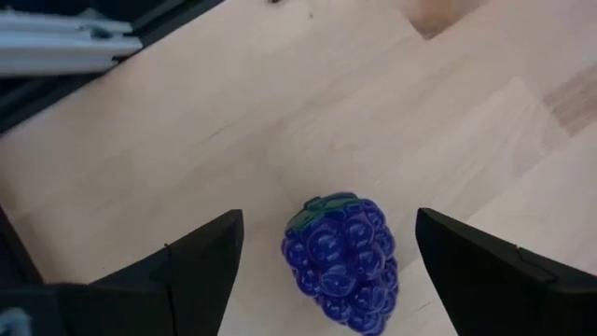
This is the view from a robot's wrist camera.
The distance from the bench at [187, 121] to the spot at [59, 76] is 7.7 cm.
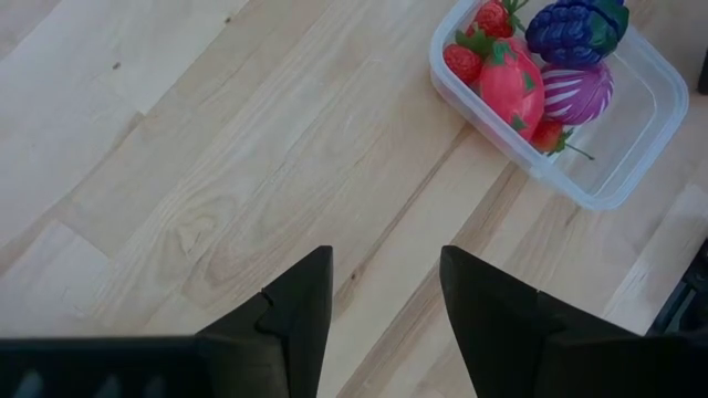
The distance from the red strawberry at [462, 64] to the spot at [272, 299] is 23.6 cm.
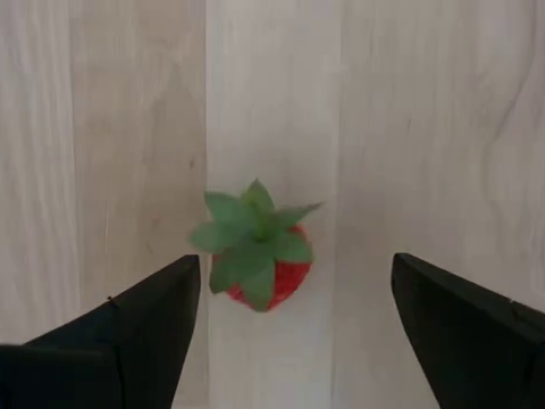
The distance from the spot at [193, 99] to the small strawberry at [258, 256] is 6.0 cm.
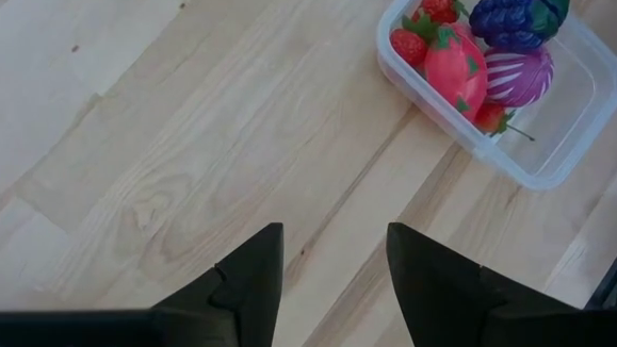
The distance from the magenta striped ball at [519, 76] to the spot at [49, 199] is 35.1 cm.
